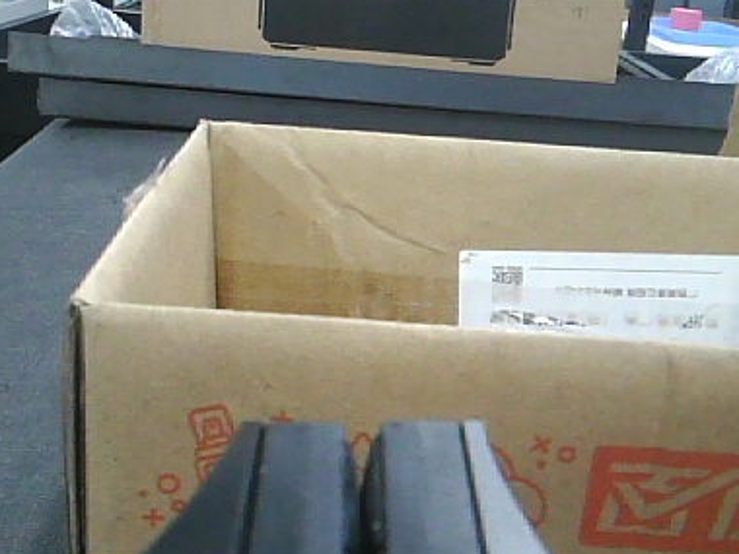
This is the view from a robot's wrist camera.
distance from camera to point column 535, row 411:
0.213 m
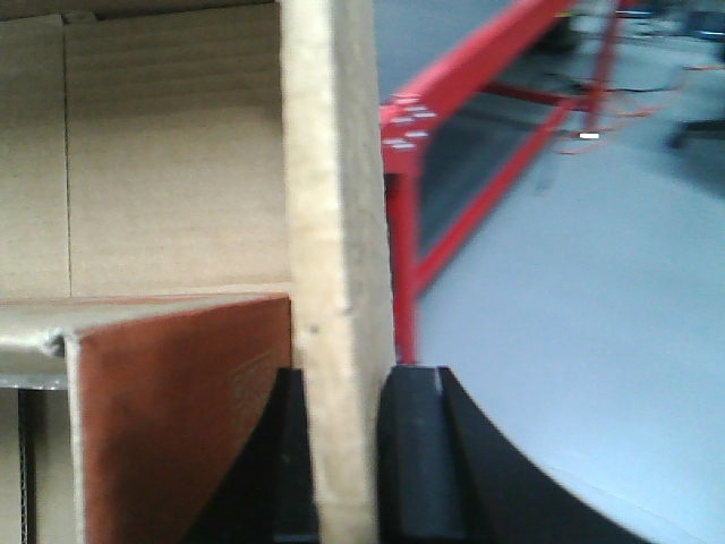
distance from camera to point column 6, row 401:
0.270 m
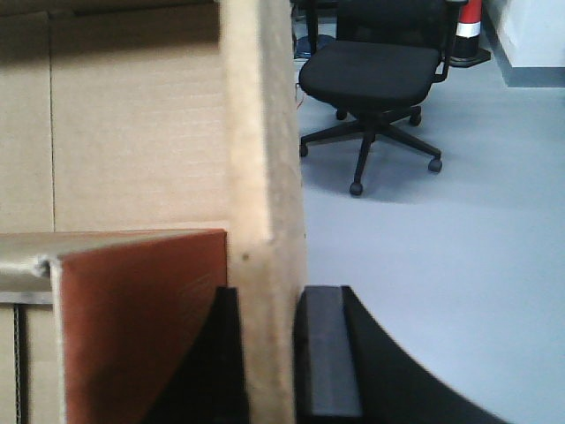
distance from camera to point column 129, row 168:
0.281 m
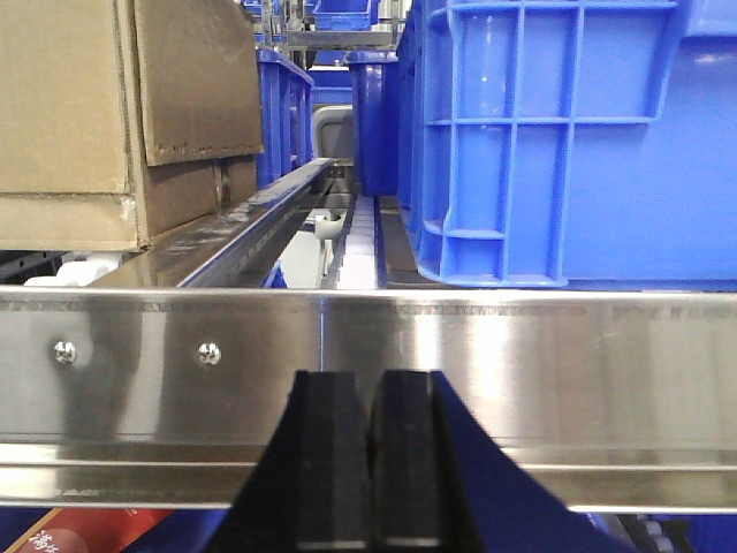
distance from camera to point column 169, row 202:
0.403 m
